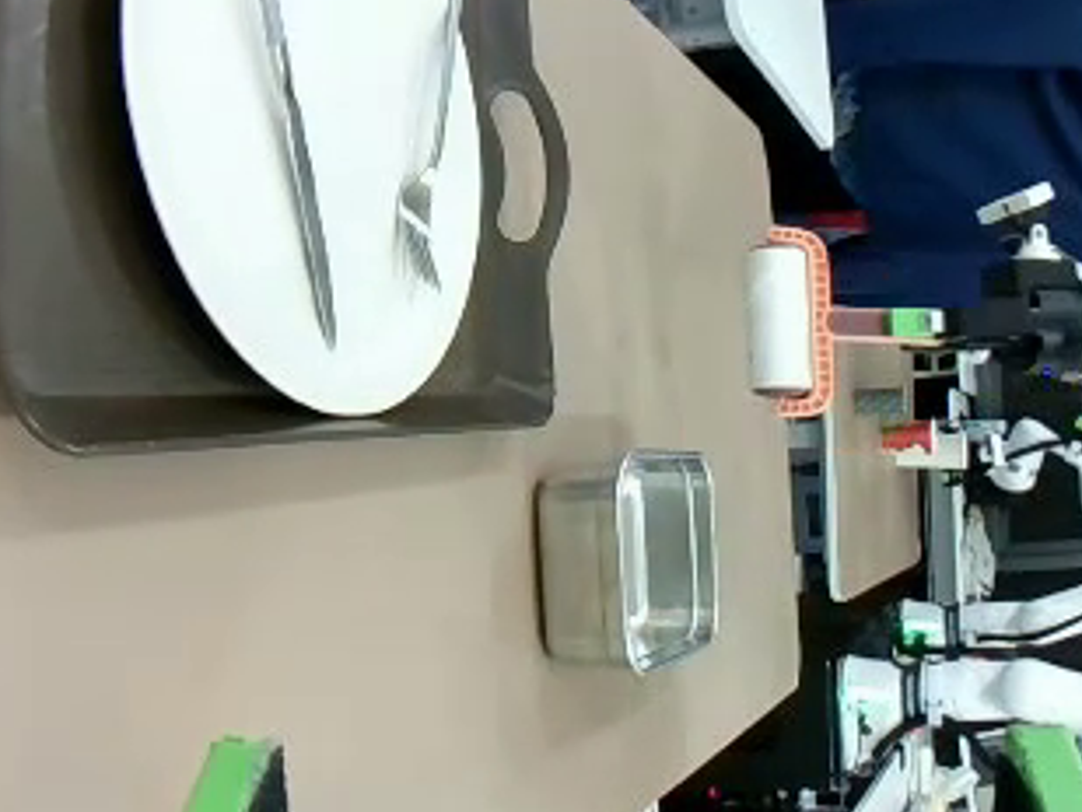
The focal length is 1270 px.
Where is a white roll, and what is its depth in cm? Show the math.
Pixel: (782, 341)
Edge pixels: (777, 246), (784, 393)
Size in the image = √((784 - 777)² + (393 - 246)²) = 147 px
Real size ≈ 10.3 cm
Depth = focal length · real size / size in the image = 1270 · 10.3 / 147 = 89.0 cm
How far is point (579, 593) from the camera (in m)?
0.690
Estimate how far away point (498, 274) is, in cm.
66.1
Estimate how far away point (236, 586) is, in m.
0.454
